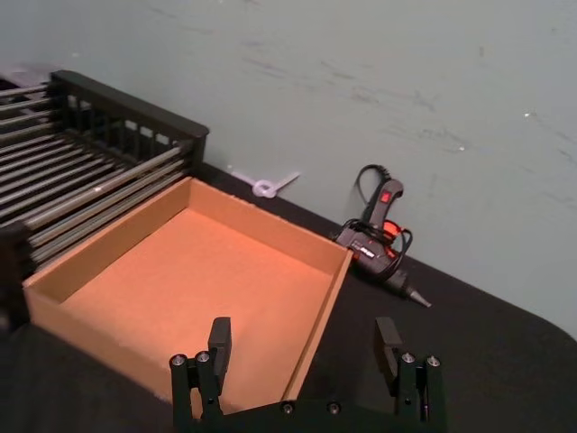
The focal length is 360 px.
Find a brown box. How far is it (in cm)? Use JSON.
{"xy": [135, 297], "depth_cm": 29.9}
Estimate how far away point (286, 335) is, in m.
0.308
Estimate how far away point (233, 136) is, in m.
0.480
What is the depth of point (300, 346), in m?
0.302
